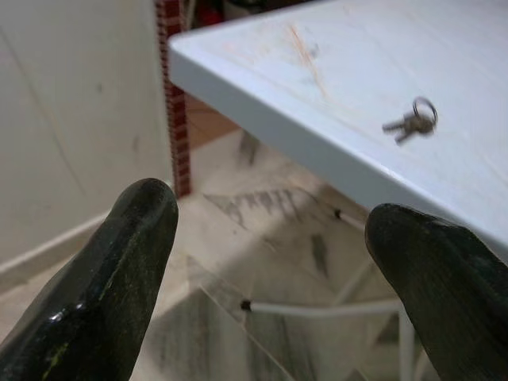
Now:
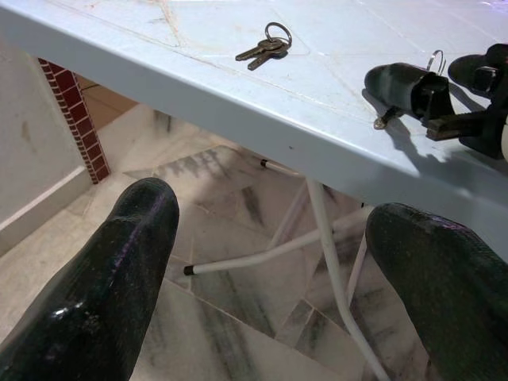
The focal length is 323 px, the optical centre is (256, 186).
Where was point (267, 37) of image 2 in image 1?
[413, 110]
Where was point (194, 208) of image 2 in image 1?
[261, 243]
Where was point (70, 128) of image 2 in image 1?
[170, 147]
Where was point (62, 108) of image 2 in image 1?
[169, 128]
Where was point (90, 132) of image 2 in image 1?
[184, 152]
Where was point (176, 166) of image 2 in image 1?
[252, 199]
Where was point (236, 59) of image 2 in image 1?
[383, 128]
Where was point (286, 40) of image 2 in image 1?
[432, 117]
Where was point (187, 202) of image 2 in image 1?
[256, 237]
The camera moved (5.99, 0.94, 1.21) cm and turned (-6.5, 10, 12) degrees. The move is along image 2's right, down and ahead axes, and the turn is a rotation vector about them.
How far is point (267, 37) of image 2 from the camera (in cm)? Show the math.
Same point in image 1: (413, 110)
Lens distortion: small
Corrected for the turn = (413, 110) rotated by (6.5, -10, -12) degrees = (331, 51)
Disparity in x = 331 − 267 = 64 px
Pixels from centre = 331 − 256 = 75 px
Depth = (focal length × move right − pixels from centre × move ahead) ÷ disparity = (323 × 5.99 − 75 × 1.21) ÷ 64 = (1934.77 − 90.75) ÷ 64 = 1844.02 ÷ 64 = 28.8 cm
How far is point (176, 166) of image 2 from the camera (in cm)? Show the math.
Same point in image 1: (252, 199)
Lens distortion: small
Corrected for the turn = (252, 199) rotated by (6.5, -10, -12) degrees = (194, 169)
Disparity in x = 194 − 176 = 18 px
Pixels from centre = 194 − 256 = -62 px
Depth = (focal length × move right − pixels from centre × move ahead) ÷ disparity = (323 × 5.99 − (-62) × 1.21) ÷ 18 = (1934.77 − (-75.02)) ÷ 18 = 2009.79 ÷ 18 = 111.7 cm
